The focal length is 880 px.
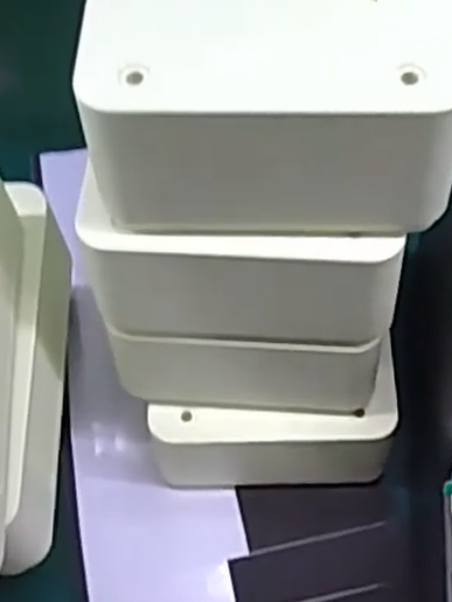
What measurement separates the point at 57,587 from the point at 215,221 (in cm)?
19.4

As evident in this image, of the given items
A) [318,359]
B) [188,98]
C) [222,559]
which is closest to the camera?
[188,98]

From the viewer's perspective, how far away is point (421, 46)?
0.227 m

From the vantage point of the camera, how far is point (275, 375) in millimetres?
330

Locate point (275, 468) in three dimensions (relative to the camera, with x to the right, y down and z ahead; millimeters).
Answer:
(22, 76, 397)

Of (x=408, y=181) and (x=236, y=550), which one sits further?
(x=236, y=550)

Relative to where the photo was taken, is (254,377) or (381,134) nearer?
(381,134)

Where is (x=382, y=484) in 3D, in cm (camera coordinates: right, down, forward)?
(7.0, 8.3, 39.2)

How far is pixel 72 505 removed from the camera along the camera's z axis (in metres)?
0.394

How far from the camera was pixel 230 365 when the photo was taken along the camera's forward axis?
32.8 cm

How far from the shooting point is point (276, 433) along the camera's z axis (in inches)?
14.05

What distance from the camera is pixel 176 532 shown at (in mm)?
384

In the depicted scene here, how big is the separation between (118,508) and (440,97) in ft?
0.803

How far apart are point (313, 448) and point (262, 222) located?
158mm

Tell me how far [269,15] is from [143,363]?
0.148 m

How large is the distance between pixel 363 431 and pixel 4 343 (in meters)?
0.149

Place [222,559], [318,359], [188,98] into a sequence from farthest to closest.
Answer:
[222,559] > [318,359] > [188,98]

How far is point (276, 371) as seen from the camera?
1.075 ft

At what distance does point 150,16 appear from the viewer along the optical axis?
237 millimetres

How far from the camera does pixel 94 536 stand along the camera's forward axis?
1.262ft

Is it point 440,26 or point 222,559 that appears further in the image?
point 222,559

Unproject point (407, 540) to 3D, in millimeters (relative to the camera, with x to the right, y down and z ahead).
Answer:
(78, 104, 376)
